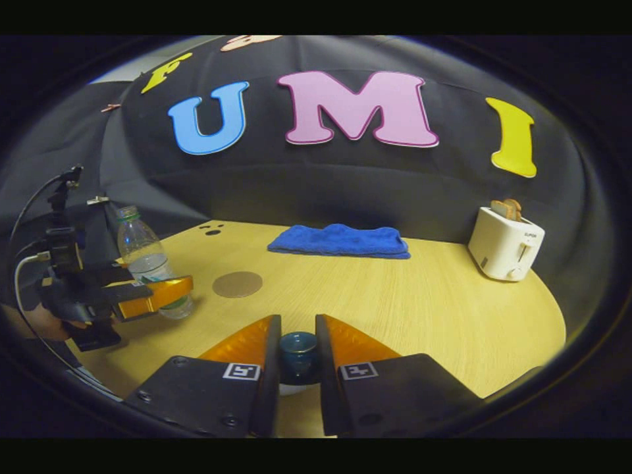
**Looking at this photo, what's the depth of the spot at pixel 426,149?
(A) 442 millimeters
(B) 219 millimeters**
A

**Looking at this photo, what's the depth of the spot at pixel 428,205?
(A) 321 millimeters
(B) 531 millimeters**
B

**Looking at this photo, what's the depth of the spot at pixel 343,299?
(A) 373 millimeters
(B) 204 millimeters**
A

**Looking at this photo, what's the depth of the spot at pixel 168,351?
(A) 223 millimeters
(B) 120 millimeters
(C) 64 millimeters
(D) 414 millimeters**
A

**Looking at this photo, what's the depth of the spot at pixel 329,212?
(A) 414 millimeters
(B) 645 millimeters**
B

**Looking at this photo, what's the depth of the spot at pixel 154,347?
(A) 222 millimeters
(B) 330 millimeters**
A

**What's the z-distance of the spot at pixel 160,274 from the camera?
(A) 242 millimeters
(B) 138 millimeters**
A

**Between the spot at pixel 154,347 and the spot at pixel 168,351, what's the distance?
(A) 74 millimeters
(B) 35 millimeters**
B

